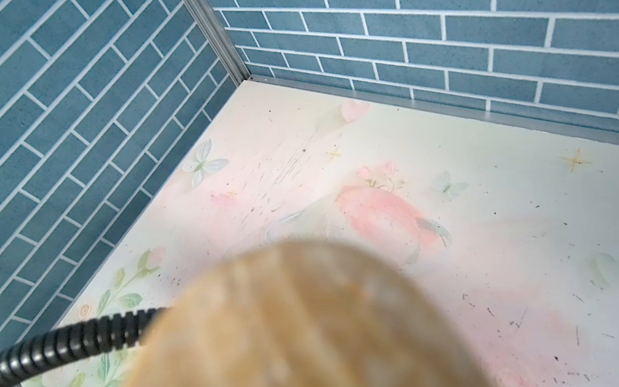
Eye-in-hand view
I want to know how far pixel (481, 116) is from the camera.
About 536 millimeters.
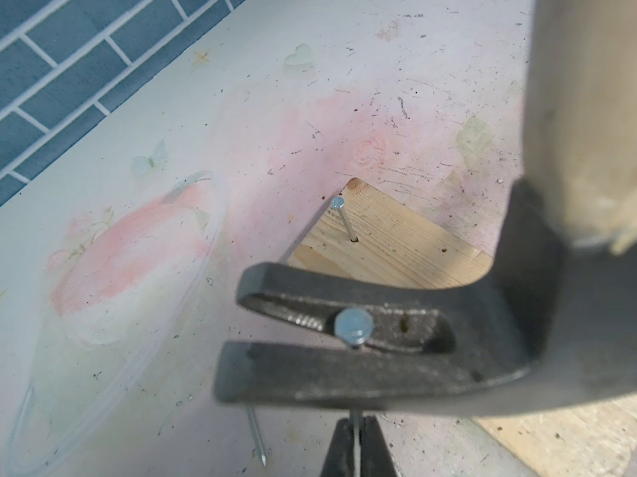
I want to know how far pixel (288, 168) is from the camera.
About 302 millimeters.
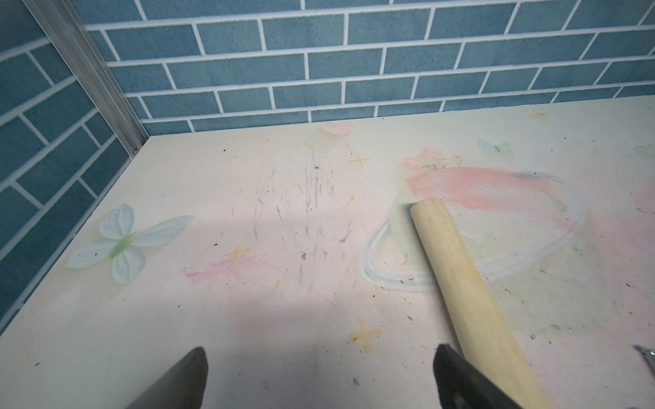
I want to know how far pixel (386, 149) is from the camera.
About 326 millimeters.
